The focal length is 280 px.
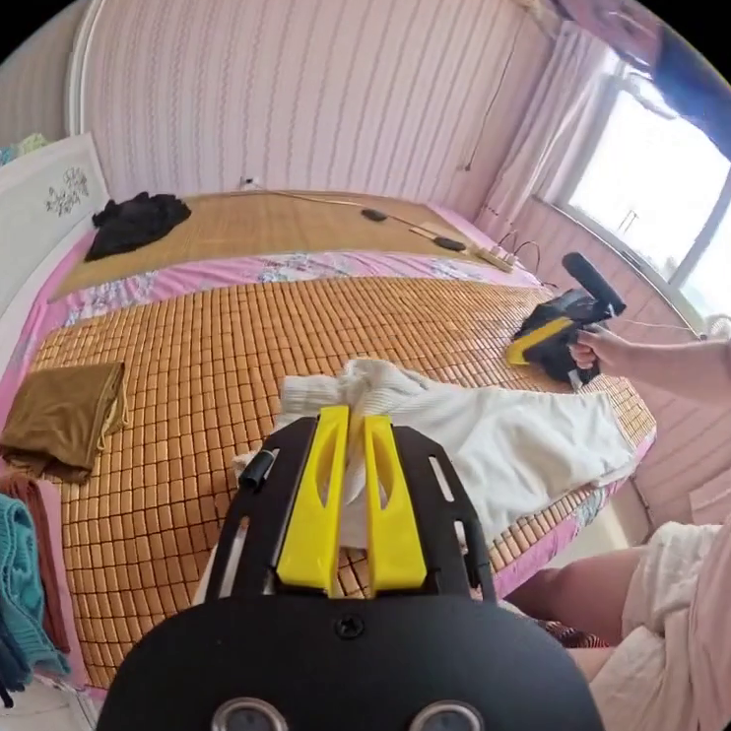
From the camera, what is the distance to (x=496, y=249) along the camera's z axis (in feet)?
4.103

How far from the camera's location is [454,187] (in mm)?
1729

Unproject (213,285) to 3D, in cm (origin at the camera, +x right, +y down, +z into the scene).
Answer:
(-41.6, -23.4, 69.3)

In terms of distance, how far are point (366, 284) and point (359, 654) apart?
33.25 inches

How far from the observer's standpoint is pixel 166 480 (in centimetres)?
34.1

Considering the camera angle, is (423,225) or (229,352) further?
(423,225)

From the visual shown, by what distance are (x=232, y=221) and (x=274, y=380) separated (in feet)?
2.900

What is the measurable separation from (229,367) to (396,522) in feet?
1.732

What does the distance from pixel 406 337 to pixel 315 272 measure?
0.351 metres

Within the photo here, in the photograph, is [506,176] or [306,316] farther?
[506,176]

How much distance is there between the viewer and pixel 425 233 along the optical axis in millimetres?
1247

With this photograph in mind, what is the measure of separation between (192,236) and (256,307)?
563mm

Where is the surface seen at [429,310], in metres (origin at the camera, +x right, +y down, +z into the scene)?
(0.185, -0.162, 0.802)

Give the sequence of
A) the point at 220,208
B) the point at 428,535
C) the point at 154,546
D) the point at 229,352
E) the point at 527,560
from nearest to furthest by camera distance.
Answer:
the point at 428,535 → the point at 154,546 → the point at 527,560 → the point at 229,352 → the point at 220,208

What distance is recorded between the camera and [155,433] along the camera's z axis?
1.274 ft

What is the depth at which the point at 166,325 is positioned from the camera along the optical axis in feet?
1.834

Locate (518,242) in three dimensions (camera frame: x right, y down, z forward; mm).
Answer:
(1132, -949, 1821)

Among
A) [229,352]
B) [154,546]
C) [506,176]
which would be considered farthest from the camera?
[506,176]

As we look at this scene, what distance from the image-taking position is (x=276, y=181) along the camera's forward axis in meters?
1.386

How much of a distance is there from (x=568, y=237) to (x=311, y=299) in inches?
71.17

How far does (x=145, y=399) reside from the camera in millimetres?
428

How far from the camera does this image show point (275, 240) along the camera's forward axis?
925 mm
